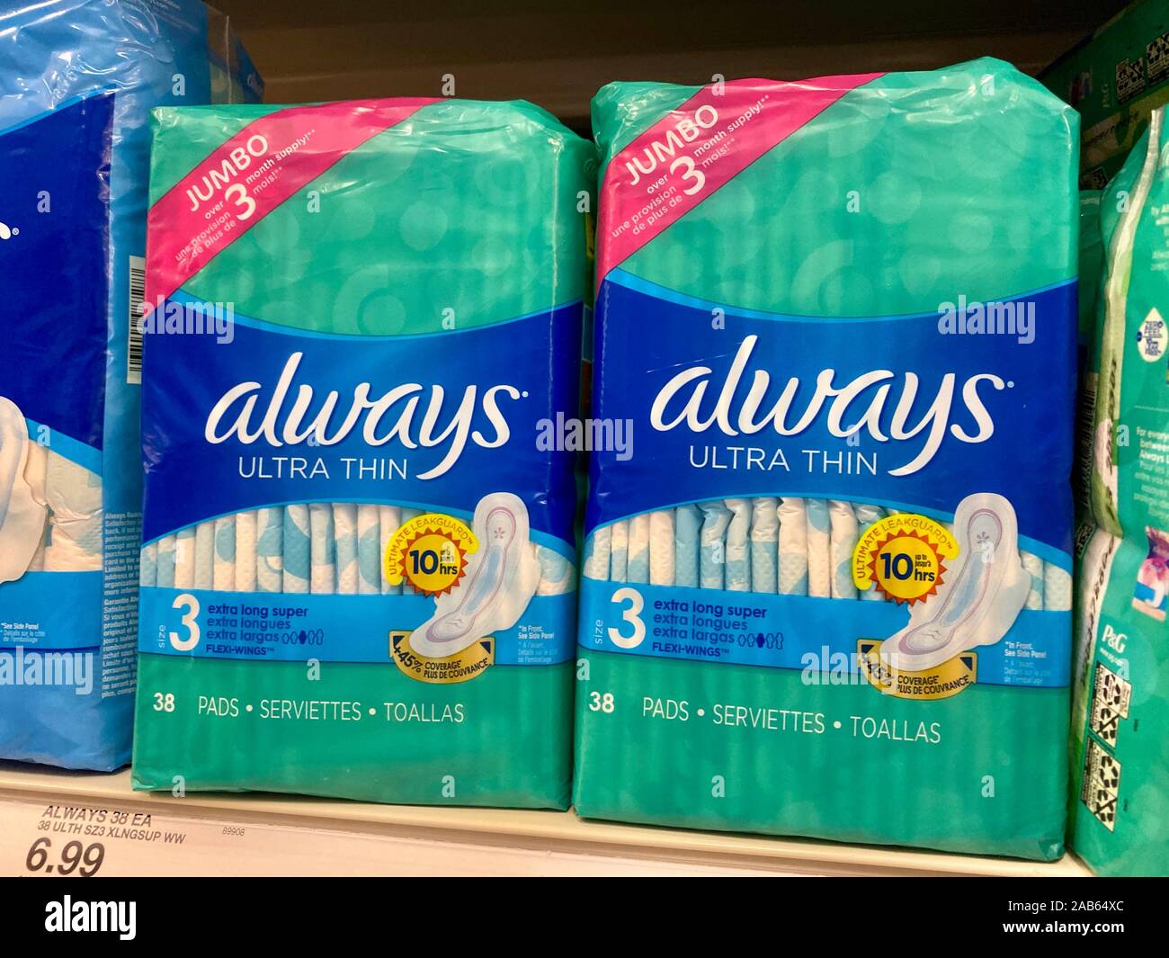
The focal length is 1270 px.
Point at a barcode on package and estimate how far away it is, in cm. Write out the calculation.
Pixel: (136, 319)
Endpoints: (133, 384), (138, 256)
Span in pixels = √((138 - 133)² + (384 - 256)²) = 128 px
Physical span ≈ 4.5 cm
Depth = focal length × physical span / span in pixels = 1270 × 4.5 / 128 = 44.6 cm
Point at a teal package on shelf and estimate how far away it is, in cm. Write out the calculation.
Pixel: (831, 458)
Endpoints: (831, 837), (843, 77)
Span in pixels = √((843 - 831)² + (837 - 77)²) = 760 px
Physical span ≈ 23.7 cm
Depth = focal length × physical span / span in pixels = 1270 × 23.7 / 760 = 39.6 cm
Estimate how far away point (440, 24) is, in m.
0.537
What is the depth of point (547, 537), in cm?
41.5
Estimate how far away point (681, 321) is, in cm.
40.4
